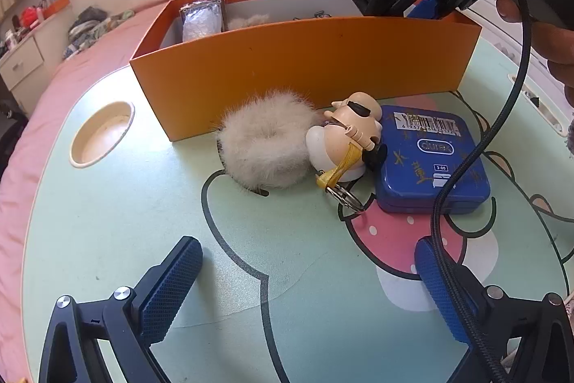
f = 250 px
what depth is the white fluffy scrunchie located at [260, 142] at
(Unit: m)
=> It's about 0.119 metres away.
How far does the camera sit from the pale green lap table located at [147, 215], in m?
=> Approximately 0.122 metres.
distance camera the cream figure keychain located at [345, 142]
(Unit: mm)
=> The depth is 113 millimetres.
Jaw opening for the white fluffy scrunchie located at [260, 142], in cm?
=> Best guess: 4.6 centimetres.
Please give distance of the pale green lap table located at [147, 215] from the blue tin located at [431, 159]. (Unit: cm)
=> Approximately 16.0 centimetres.
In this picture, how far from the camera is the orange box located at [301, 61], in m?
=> Looks like 0.135 metres.
